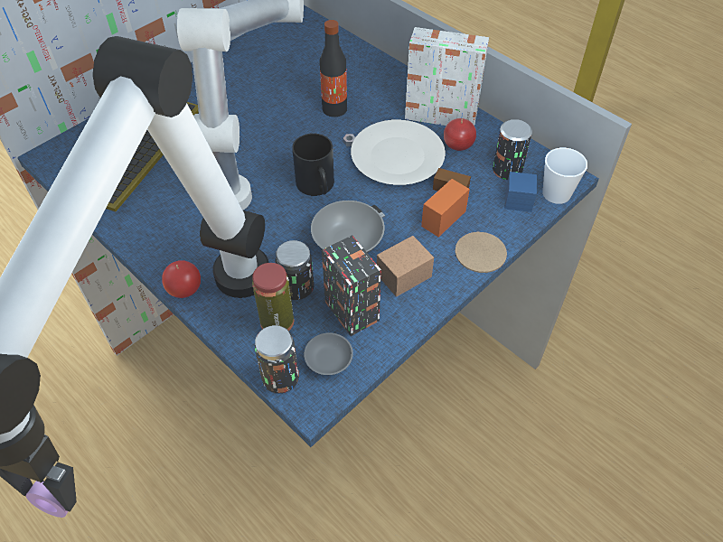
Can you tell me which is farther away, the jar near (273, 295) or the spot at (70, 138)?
The spot at (70, 138)
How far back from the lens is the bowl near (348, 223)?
Approx. 1.5 m
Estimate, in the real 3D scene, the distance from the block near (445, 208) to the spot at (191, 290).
Approx. 0.5 m
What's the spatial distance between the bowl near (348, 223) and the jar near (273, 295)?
Approx. 0.3 m
